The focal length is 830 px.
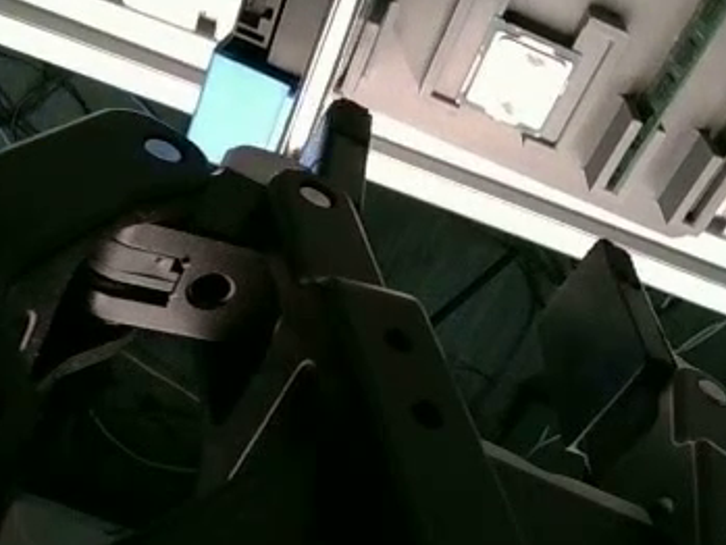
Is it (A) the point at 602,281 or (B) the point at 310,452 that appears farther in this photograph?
(A) the point at 602,281

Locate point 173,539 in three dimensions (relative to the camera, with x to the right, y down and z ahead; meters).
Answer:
(-0.015, 0.021, 0.067)

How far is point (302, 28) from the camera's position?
0.594ft

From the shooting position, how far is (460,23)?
311mm

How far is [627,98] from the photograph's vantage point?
1.064 feet

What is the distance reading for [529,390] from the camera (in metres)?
1.427

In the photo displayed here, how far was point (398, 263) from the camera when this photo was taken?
51.79 inches

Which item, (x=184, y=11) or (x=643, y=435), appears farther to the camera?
(x=184, y=11)

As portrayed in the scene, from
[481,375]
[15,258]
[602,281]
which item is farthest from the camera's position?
[481,375]

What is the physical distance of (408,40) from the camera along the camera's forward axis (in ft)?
1.064

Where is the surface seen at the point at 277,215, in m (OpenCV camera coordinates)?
(-0.011, -0.007, 0.109)

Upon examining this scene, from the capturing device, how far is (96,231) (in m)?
0.091

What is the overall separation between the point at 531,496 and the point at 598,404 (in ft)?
0.147

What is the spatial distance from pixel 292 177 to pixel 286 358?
0.029 metres

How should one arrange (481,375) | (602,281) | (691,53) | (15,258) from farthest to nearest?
1. (481,375)
2. (691,53)
3. (602,281)
4. (15,258)

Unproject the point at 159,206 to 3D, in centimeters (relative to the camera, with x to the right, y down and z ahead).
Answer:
(-2.4, -0.8, 10.1)

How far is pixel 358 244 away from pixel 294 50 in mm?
90

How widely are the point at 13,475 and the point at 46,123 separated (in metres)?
1.298

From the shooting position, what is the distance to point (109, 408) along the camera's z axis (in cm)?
154.0

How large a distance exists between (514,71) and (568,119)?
0.101 feet

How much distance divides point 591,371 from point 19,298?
0.088 meters

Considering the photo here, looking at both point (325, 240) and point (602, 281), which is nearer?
point (325, 240)

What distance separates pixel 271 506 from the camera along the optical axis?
73 millimetres
